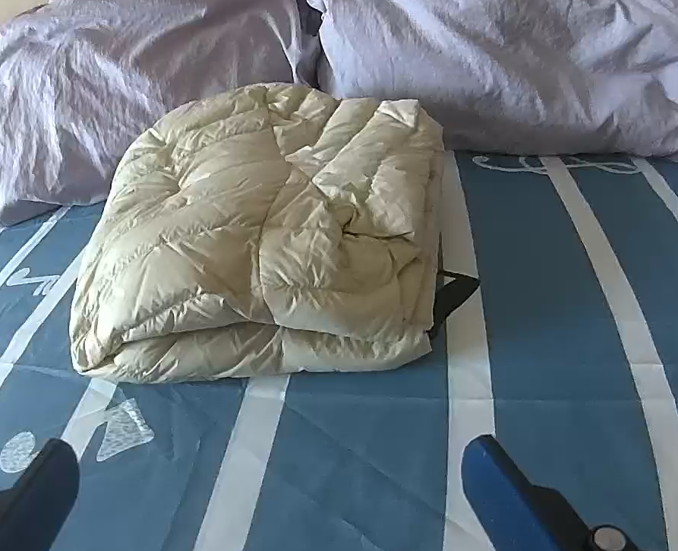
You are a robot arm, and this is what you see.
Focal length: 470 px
Input: How far from the camera would you say the point at [492, 299] is, in mm?
Output: Approximately 330 mm.
Input: Estimate the distance from the camera to the point at [115, 93]. (in mm)
Output: Approximately 496 mm.
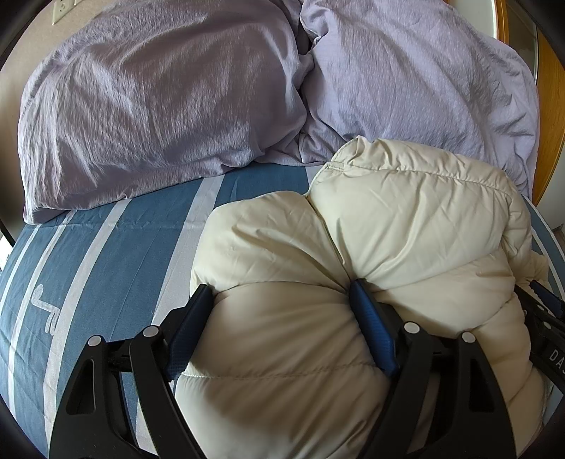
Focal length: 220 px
Input: How far from the camera would you say the point at [197, 385] is, in mm?
Output: Approximately 65 mm.
Input: Estimate the distance from the camera to the point at [193, 377]. (in mm)
Output: Approximately 68 mm.
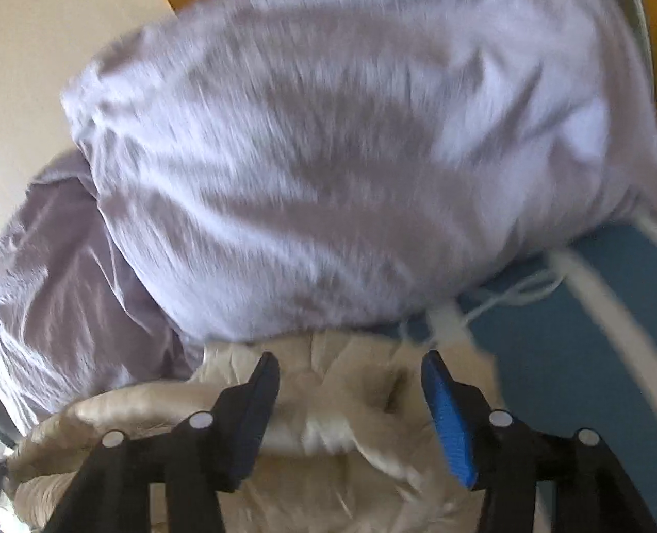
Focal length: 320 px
Input: How far from the camera would you say the point at [278, 159] is, in mm?
Output: Approximately 192 mm.
Input: Estimate the distance from the camera to the point at [235, 92]. (in mm)
Output: Approximately 177 mm.
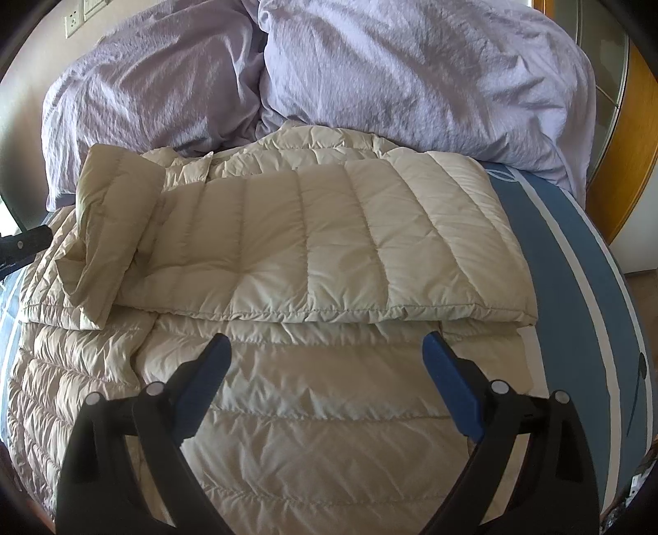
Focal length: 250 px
Input: How far from the camera would you say the point at [161, 301] is, in mm?
Output: Approximately 143 mm.
Input: Estimate the distance from the camera to the point at [392, 314]. (in mm)
Output: Approximately 127 mm.
